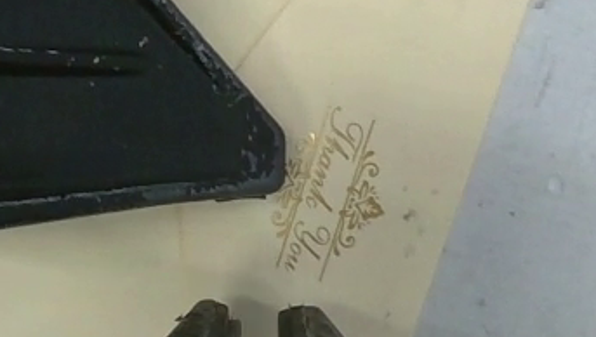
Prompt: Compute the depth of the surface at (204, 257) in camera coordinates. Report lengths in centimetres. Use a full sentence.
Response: The camera sees the surface at (204, 257) at a depth of 16.0 centimetres.

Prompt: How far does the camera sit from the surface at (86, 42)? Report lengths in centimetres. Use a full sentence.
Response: Relative to the camera, the surface at (86, 42) sits at a depth of 11.8 centimetres.

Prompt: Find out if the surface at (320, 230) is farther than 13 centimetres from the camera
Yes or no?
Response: Yes.

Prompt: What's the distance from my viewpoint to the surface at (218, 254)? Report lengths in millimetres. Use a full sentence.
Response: The distance between the lens and the surface at (218, 254) is 160 millimetres.

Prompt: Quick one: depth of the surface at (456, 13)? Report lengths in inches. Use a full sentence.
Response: The surface at (456, 13) is at a depth of 6.2 inches.

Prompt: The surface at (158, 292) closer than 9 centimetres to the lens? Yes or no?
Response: No.

